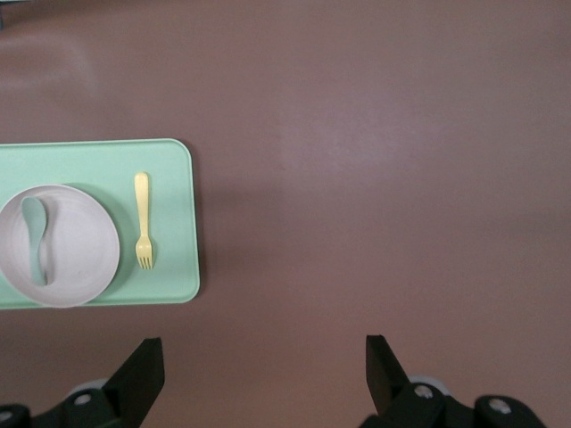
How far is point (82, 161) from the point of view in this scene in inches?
21.23

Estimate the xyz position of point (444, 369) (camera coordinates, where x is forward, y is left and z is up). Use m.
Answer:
(0.595, -0.273, -0.268)

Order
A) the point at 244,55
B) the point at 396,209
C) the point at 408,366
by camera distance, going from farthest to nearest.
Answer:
the point at 408,366 > the point at 396,209 > the point at 244,55

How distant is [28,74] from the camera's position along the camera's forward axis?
52.3cm

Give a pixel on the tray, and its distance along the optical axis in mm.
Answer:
(174,170), 542 mm

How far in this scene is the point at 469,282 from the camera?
0.574 metres

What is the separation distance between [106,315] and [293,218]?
1.159 ft

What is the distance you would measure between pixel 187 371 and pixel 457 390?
47.1 cm

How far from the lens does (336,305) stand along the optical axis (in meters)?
0.577

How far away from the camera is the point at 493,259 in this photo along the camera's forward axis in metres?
0.570

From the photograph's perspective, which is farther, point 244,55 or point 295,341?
point 295,341

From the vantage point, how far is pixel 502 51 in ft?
1.724

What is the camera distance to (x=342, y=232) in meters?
0.561

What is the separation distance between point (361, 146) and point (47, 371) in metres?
0.651

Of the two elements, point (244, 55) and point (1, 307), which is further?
point (1, 307)

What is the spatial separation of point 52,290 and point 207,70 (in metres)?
0.433

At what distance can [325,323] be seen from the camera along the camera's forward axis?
582mm

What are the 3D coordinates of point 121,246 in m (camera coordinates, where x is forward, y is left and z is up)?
(0.559, 0.270, -0.051)
